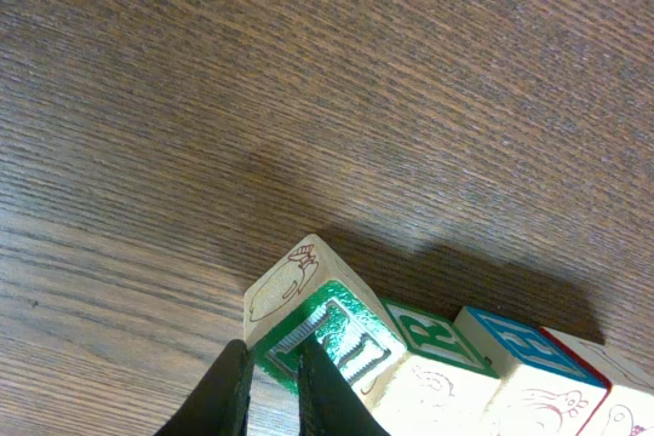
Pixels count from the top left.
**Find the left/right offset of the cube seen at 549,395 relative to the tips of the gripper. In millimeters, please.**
The TCP must translate sideways to align with the cube seen at 549,395, by 75 millimeters to the right.

